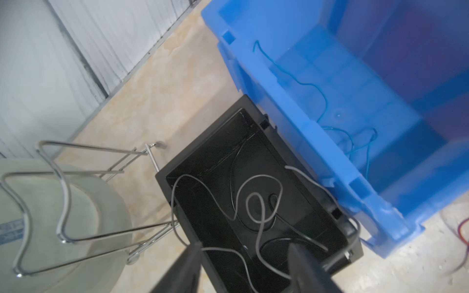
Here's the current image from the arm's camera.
### Does reaching the blue bin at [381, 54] mean moving the hand left or right?
a) left
b) right
b

### Does the hand have to go higher or lower in its camera image to point at the blue bin?
a) up
b) down
a

### What is the distance between the camera and the blue bin?
a) 549 millimetres
b) 308 millimetres
c) 97 millimetres
d) 173 millimetres
d

